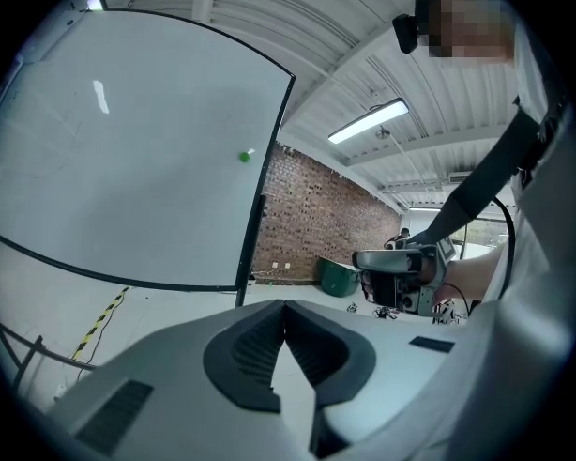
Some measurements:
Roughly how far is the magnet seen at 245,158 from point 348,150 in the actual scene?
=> About 3.60 meters
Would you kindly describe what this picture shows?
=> A fisheye view shows a black two-fingered gripper in front of a large whiteboard with a small green item on it, while a person wearing a strap holds another device at the right, with a brick wall and a lit ceiling behind.
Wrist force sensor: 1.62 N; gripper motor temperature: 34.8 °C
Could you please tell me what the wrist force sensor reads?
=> 1.62 N
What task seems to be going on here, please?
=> Possibly reaching toward a whiteboard
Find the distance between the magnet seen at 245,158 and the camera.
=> About 0.45 meters
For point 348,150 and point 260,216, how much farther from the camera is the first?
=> About 2.62 meters
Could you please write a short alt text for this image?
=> A wide-angle view past a dark gripper toward a whiteboard with a small green dot on it, in a room with a brick wall.
